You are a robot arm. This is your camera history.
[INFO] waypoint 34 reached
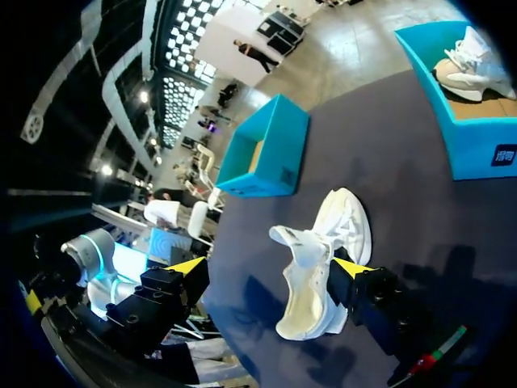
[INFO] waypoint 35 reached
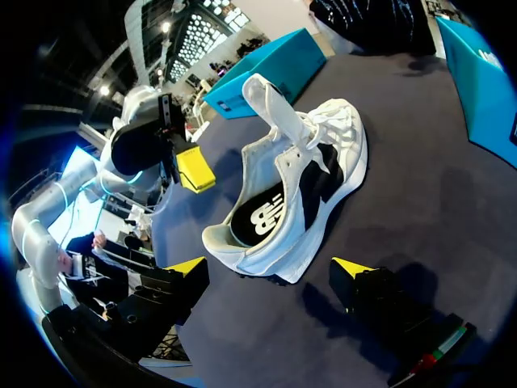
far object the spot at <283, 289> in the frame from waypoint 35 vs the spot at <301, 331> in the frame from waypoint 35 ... The spot at <283, 289> in the frame from waypoint 35
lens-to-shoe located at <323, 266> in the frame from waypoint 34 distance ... 0.226 meters
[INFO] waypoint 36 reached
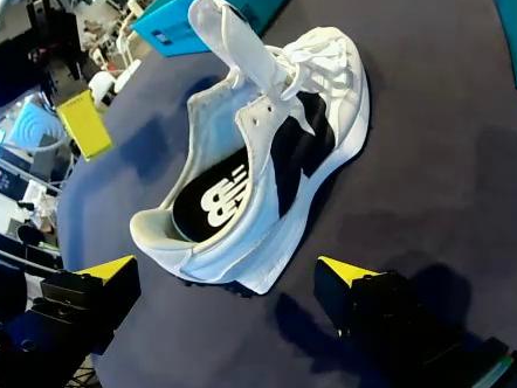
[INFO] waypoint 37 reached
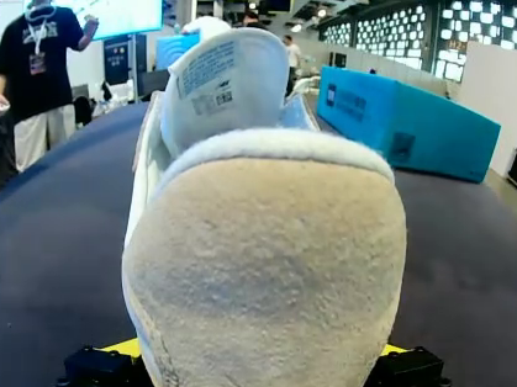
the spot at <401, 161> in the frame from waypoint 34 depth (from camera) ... 0.250 meters
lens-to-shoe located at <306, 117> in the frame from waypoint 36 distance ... 0.179 meters
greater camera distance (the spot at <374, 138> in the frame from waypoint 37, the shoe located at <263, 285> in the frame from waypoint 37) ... The spot at <374, 138> in the frame from waypoint 37
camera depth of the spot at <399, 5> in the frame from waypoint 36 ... 0.235 meters
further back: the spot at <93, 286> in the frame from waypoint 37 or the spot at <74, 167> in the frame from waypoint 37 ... The spot at <74, 167> in the frame from waypoint 37
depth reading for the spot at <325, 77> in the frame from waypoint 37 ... 0.595 meters
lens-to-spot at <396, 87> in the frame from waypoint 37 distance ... 0.321 meters
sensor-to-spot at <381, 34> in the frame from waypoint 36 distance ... 0.240 meters
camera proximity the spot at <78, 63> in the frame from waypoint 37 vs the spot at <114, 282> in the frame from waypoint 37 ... The spot at <114, 282> in the frame from waypoint 37
